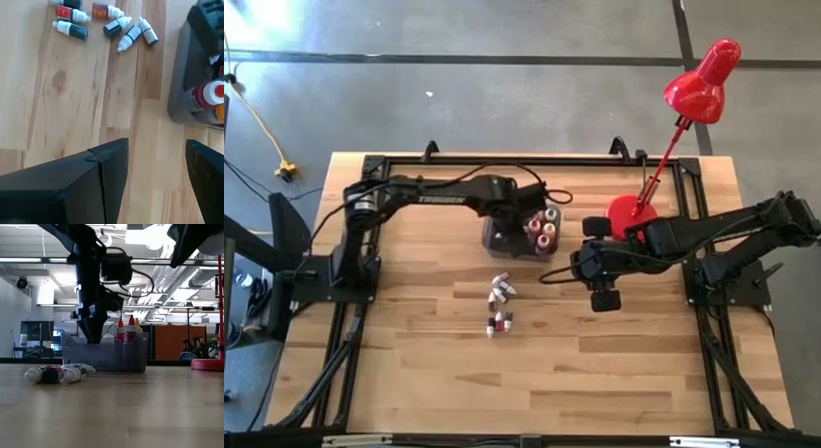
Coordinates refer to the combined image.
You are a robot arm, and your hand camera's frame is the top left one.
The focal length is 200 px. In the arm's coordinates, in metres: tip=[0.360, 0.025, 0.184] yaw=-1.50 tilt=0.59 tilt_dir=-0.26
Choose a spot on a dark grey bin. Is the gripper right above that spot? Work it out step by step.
Dark grey bin: at (191, 70)
Going straight down, the gripper lands at: (120, 149)
Gap right in the picture ≈ 0.118 m
Gap up in the picture ≈ 0.131 m
Picture right, in the arm's axes = (cos(yaw), sin(yaw)) = (cos(-1.50), sin(-1.50)) = (0.071, -0.997)
Picture up, in the arm's axes = (-sin(yaw), cos(yaw)) = (0.997, 0.071)
Move = gap right × picture right + gap up × picture up = 0.118 × (0.071, -0.997) + 0.131 × (0.997, 0.071) = (0.139, -0.108) m
New position = tip + move = (0.360, 0.025) + (0.139, -0.108) = (0.499, -0.083) m
Length of the move = √(0.139² + (-0.108)²) = 0.176 m
Lined up (within 0.02 m)? 0.176 ≥ 0.02, so no
